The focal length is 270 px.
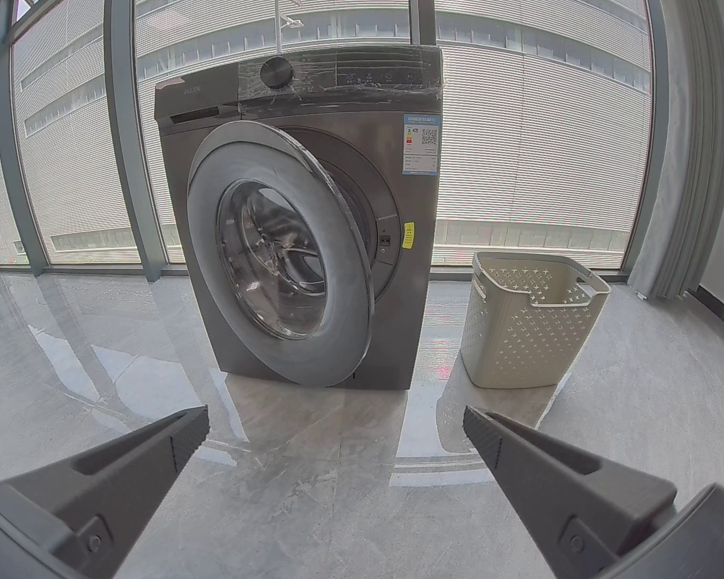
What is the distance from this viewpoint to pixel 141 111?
990 mm

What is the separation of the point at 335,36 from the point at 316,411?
1.44 metres

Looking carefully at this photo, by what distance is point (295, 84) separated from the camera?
39.7 cm

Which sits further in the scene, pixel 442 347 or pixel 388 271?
pixel 442 347

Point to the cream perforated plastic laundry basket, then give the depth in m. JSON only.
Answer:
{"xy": [531, 315], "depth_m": 0.643}

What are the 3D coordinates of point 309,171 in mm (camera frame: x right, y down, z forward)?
(-56, -131, 282)

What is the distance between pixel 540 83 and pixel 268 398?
168.3cm

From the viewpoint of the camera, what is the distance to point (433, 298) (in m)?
1.27

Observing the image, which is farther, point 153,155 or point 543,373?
point 153,155

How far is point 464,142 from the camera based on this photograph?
1.10m

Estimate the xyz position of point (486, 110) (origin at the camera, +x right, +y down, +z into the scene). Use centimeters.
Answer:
(57.2, -77.7, 102.3)

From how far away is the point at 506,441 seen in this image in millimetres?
78

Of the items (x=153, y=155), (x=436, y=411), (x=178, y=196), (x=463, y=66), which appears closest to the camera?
(x=178, y=196)

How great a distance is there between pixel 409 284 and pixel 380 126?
0.33 metres

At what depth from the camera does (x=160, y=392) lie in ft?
2.31

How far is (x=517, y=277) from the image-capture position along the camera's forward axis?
2.811ft

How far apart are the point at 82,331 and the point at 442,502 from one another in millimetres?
1550

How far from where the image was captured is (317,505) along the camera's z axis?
50.0 cm
